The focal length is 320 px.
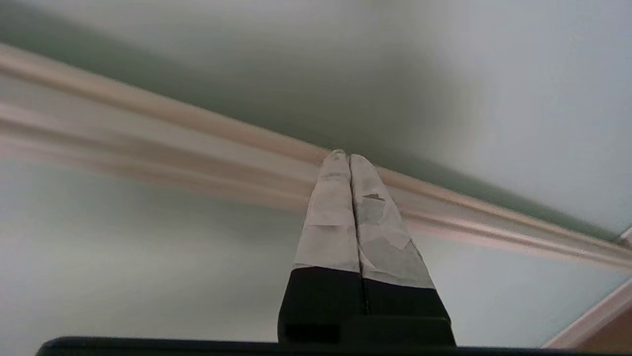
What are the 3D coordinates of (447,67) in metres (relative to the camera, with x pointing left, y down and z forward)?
(-0.086, -0.075, 0.215)

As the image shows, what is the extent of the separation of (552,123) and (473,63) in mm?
98

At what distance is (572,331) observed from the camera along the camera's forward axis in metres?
0.484

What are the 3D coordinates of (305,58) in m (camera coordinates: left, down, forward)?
(0.007, -0.061, 0.163)

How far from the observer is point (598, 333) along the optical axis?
0.506 metres

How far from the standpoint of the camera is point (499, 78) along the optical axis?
22.9 cm

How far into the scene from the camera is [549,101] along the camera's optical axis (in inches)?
9.71

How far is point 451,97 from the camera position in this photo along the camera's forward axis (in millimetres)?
227

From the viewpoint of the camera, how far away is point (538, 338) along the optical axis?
18.15 inches

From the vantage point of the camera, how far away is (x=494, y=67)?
223mm

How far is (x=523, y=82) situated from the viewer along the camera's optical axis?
23.4cm

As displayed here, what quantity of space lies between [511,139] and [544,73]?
0.172ft

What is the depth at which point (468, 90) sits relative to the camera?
9.00 inches

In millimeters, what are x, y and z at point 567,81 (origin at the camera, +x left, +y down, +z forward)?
(-186, -73, 239)
